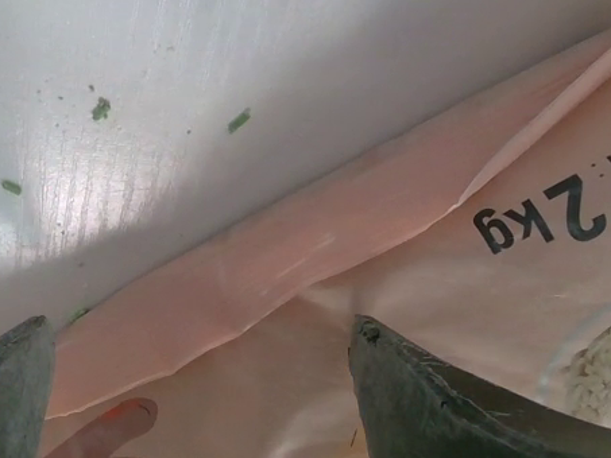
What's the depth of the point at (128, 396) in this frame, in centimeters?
about 15.4 centimeters

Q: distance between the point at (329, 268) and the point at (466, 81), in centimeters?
about 6.5 centimeters

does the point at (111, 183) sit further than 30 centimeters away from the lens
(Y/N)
N

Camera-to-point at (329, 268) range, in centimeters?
about 14.4 centimeters

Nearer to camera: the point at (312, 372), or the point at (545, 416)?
the point at (545, 416)

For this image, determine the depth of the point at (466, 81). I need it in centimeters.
about 16.6 centimeters

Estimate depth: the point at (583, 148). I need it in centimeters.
about 14.5 centimeters

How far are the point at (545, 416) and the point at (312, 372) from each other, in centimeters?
about 7.2 centimeters

